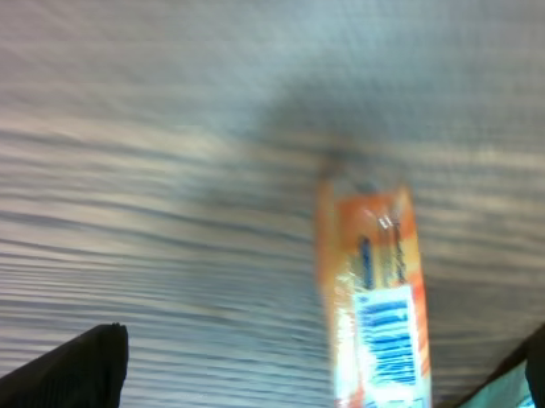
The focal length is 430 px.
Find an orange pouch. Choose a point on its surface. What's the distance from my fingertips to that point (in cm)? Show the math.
Where the fingertips would meet: pixel (329, 349), depth ~ 9.5 cm
Orange pouch: pixel (367, 244), depth ~ 11.1 cm
Forward = object depth - fingertip depth = 11.1 - 9.5 = 1.6 cm
Right of the fingertips ~ 1.0 cm
Down from the fingertips ~ -2.1 cm
Distance = sqrt(forward**2 + right**2 + down**2) = sqrt(1.6**2 + 1.0**2 + (-2.1)**2) = 2.8 cm
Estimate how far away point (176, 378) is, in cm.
17.2
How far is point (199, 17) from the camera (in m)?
0.153
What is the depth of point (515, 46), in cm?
15.8
